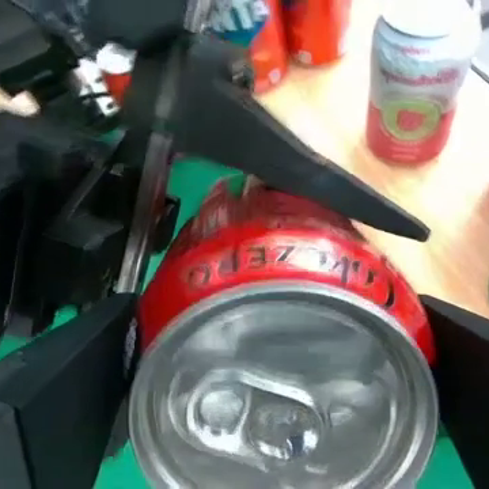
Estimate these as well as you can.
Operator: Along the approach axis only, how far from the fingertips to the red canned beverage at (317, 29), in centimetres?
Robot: about 33.2cm
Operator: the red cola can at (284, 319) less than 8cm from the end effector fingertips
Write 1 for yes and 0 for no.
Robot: 1
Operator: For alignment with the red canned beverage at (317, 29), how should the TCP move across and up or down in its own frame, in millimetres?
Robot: right by 57mm and up by 94mm
